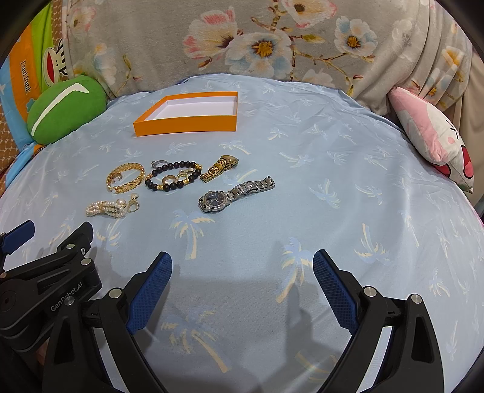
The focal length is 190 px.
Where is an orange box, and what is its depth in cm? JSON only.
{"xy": [212, 111], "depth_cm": 40.7}
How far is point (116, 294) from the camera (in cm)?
6.3
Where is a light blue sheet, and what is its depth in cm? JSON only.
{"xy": [355, 193], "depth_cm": 21.4}
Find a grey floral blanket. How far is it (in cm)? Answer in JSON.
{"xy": [269, 47], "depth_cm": 43.2}
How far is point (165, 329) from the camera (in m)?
0.102
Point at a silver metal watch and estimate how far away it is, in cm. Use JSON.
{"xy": [214, 201], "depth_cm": 18.6}
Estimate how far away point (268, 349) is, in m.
0.097
